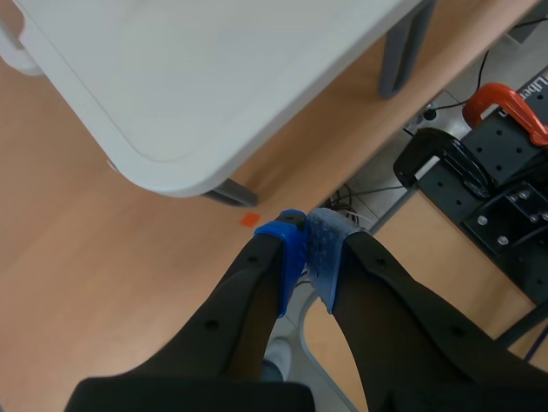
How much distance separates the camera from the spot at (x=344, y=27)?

Its depth is about 24.2 cm.

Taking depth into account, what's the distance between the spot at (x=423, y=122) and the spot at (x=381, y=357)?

My estimate is 120.6 cm.

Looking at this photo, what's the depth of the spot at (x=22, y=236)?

About 53.8 cm.

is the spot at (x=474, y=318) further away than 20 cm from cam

yes

